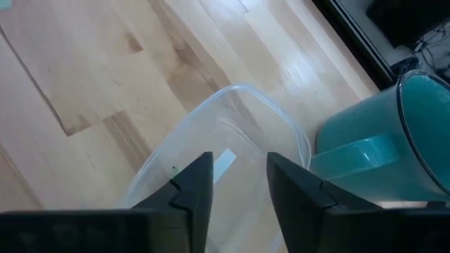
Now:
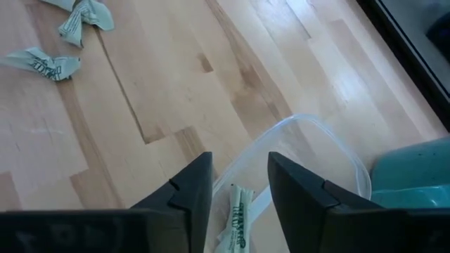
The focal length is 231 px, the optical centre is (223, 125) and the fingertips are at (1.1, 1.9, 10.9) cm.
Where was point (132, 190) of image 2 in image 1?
[55, 189]
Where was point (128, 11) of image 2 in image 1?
out of view
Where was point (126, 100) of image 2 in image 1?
[38, 88]
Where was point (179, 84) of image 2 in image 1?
[104, 68]
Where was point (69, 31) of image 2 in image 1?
out of view
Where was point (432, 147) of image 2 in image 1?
[365, 106]
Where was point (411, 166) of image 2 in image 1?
[348, 125]
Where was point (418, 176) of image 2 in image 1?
[354, 134]
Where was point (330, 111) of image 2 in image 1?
[272, 83]
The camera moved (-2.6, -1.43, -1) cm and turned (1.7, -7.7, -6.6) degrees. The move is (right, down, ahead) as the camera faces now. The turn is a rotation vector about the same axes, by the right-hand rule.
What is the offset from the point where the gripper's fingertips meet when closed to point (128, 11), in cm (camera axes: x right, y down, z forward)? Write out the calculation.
Match in image 1: out of view, so can't triangulate
Depth ≈ 22.2 cm
Right of the camera ≈ -9.3 cm
Down from the camera ≈ -11.1 cm
From the fingertips = (right, down, depth) - fingertips = (-9.3, -11.1, 22.2) - (1.1, 1.9, 10.9) = (-10.4, -13.0, 11.3) cm
Between the fingers? no
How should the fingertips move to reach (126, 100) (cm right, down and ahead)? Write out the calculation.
Match in image 1: (38, 88)
Lens distortion: small
Without the rotation = (38, 88) rotated by (-1.7, 7.7, 6.6) degrees = (89, 81)
Parallax in x = 89 - 126 = -37 px
Pixels from centre = 89 - 223 = -134 px
Depth = (focal length · move right - pixels from centre · move ahead) / parallax = (231 · (-2.6) - (-134) · (-1)) / (-37) = (-600.6 - 134) / (-37) = -734.6 / (-37) = 19.9 cm
Right of the camera = (x - centre x) · depth / focal length = (126 - 223) · 19.9 / 231 = -8.4 cm
Down from the camera = (y - centre y) · depth / focal length = (100 - 125) · 19.9 / 231 = -2.2 cm
From the fingertips = (right, down, depth) - fingertips = (-8.4, -2.2, 19.9) - (1.1, 1.9, 10.9) = (-9.5, -4.1, 9.0) cm
Between the fingers? no
